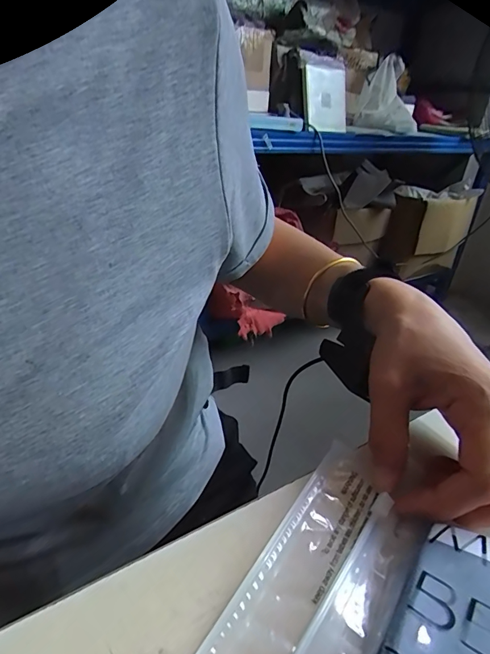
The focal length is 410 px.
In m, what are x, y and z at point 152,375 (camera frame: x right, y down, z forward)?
(-0.046, 0.024, 0.203)

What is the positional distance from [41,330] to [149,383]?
57 millimetres

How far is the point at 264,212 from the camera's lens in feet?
0.957

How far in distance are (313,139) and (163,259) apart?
1.112 metres

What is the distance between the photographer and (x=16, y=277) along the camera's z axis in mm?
158

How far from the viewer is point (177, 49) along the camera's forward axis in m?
0.169

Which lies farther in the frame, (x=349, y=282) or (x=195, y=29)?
(x=349, y=282)

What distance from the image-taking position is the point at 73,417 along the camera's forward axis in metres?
0.187

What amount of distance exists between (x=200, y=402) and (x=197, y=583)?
0.215 meters

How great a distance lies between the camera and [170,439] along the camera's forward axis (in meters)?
0.337

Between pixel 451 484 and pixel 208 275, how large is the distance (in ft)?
0.536

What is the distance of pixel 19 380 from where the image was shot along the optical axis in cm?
17.0

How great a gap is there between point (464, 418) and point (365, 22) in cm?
160.9

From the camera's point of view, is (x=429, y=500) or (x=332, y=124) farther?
(x=332, y=124)

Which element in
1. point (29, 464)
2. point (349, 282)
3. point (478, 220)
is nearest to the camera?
point (29, 464)

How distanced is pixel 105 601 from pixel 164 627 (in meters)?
0.026

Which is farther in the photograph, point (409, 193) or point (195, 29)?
point (409, 193)

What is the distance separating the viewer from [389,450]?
0.705 feet

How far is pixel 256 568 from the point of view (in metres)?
0.175

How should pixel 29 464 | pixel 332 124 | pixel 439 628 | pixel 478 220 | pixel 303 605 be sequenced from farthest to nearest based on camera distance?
pixel 478 220
pixel 332 124
pixel 29 464
pixel 303 605
pixel 439 628

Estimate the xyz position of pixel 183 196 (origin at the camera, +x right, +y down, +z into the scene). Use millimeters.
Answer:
(-29, -63, 195)

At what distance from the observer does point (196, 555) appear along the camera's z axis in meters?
0.183

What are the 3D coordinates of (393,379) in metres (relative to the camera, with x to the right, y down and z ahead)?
(0.080, 0.028, 0.218)
